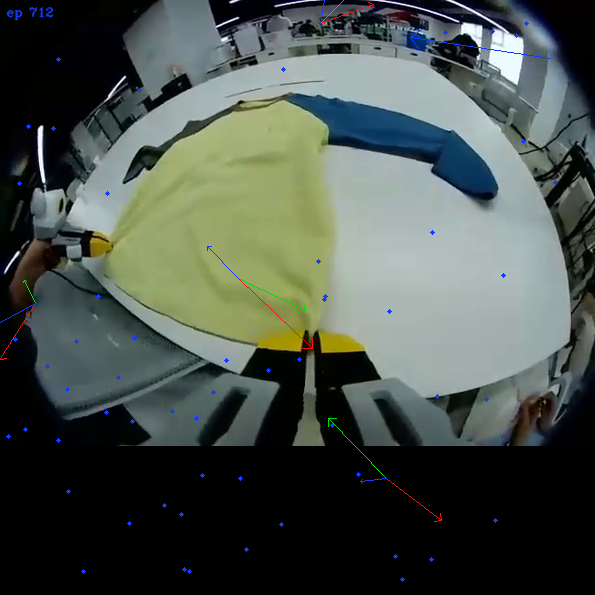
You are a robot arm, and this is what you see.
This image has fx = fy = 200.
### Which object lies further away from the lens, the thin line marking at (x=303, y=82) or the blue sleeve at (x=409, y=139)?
the thin line marking

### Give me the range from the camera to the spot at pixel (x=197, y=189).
22.3 centimetres

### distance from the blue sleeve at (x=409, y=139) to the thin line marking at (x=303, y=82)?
35.7 centimetres

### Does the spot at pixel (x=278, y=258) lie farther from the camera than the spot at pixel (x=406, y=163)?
no

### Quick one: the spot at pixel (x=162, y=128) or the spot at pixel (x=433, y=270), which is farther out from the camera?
the spot at pixel (x=162, y=128)

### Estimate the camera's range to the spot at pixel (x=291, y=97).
31.9 centimetres

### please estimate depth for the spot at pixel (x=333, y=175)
19.7 centimetres

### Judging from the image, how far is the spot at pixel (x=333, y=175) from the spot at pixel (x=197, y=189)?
17.3 centimetres

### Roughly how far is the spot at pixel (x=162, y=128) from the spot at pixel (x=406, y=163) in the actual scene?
72.0 centimetres

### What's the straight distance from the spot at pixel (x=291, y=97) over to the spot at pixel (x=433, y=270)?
38.6 centimetres

